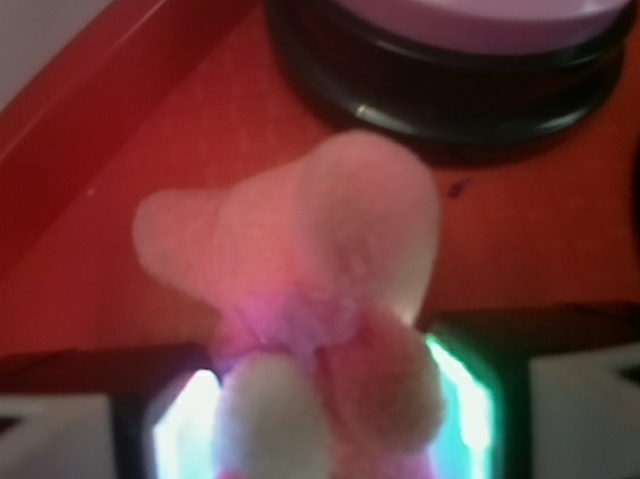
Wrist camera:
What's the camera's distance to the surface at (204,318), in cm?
7.2 centimetres.
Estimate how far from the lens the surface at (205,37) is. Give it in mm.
91 millimetres.
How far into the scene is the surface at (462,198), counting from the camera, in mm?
82 millimetres.
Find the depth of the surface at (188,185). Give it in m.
0.084 metres.
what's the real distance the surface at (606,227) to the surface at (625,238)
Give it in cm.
0.5 centimetres.
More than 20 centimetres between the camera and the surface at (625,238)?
No.
